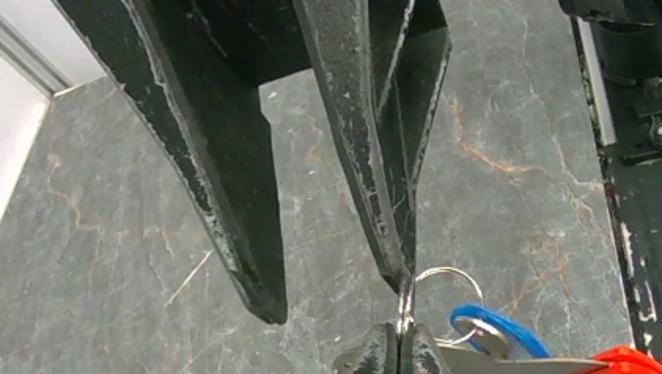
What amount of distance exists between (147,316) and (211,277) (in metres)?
0.073

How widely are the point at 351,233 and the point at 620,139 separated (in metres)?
0.239

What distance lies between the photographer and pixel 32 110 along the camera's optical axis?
1000 millimetres

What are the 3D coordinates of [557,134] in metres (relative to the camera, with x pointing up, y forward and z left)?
(0.044, 0.561, -0.191)

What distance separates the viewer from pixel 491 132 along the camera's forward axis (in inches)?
23.53

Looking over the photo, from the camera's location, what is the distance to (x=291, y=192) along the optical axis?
667 mm

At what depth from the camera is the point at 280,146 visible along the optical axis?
717 mm

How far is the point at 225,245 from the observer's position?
0.515 ft

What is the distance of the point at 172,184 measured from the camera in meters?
0.764

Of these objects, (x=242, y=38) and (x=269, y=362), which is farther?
(x=269, y=362)

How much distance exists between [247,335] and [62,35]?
590mm

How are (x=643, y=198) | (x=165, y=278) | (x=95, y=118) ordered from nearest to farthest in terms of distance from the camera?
(x=643, y=198), (x=165, y=278), (x=95, y=118)

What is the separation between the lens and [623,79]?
535 mm

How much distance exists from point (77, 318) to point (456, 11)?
0.498m

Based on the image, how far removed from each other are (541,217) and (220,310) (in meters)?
0.295

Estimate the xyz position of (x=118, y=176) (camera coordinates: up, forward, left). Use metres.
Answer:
(0.009, 0.819, 0.241)

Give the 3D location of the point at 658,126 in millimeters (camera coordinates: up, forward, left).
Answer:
(47, 505, -252)

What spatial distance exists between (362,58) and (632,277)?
1.256 feet

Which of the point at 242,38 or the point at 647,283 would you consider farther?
the point at 647,283

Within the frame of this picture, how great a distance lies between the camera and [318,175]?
664mm

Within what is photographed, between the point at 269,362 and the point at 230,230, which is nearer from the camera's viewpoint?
the point at 230,230

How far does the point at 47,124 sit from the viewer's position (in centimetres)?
96.6

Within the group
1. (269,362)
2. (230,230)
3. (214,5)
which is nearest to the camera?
(230,230)
